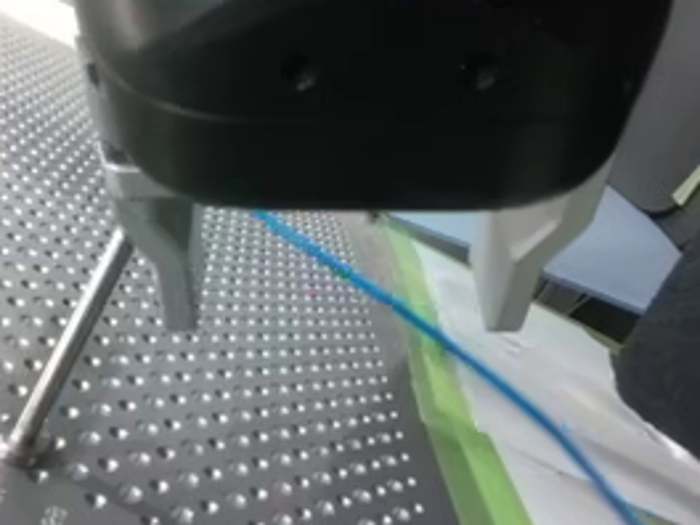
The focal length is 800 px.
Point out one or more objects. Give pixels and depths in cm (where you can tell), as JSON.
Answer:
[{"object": "thin upright post", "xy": [67, 351], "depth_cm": 25.0}, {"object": "blue cable", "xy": [457, 351]}]

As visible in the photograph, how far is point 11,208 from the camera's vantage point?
0.420 meters

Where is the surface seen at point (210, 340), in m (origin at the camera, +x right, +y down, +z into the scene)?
(-0.071, 0.040, 0.406)

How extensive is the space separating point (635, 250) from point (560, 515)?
0.799 meters

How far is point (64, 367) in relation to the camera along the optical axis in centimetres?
25.1

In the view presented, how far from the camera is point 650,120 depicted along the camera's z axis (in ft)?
4.577

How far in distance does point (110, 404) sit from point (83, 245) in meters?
0.139

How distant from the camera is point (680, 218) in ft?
4.361

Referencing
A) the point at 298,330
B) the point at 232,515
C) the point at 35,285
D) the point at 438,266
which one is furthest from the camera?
the point at 438,266

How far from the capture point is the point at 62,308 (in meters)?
0.355

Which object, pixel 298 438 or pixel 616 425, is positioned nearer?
pixel 298 438

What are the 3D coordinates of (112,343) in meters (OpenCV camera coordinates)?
(-0.106, 0.036, 0.352)

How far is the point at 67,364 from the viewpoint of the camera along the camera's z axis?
0.252 metres

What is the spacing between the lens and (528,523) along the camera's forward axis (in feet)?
1.363

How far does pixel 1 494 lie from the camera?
24.1cm

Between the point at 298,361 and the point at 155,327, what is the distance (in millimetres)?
88

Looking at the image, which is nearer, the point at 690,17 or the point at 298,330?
the point at 298,330

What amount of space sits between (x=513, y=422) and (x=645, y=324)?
403mm
